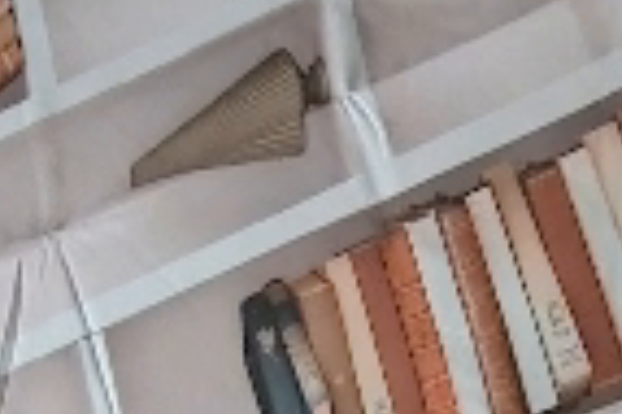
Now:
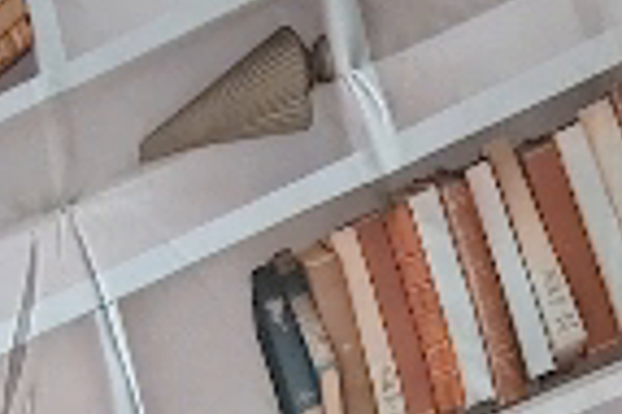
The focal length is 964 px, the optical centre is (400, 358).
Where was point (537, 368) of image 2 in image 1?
[539, 404]
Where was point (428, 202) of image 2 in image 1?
[426, 229]
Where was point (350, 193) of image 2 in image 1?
[345, 220]
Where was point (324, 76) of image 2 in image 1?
[320, 99]
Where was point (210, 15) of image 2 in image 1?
[205, 37]
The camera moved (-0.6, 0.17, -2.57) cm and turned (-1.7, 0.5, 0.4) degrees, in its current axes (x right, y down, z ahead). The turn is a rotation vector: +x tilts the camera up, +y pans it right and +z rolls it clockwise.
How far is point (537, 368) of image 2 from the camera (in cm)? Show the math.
Match in image 1: (539, 404)
Lens distortion: small
Corrected for the turn = (539, 404) rotated by (1.7, -0.5, -0.4) degrees = (531, 374)
Parallax in x = 531 − 537 = -6 px, too small to triangulate
Depth by eye ≈ 51.5 cm
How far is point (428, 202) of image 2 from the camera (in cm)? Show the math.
Match in image 1: (426, 229)
Lens distortion: small, but non-square pixels can throw off triangulation
Depth by eye ≈ 55.8 cm
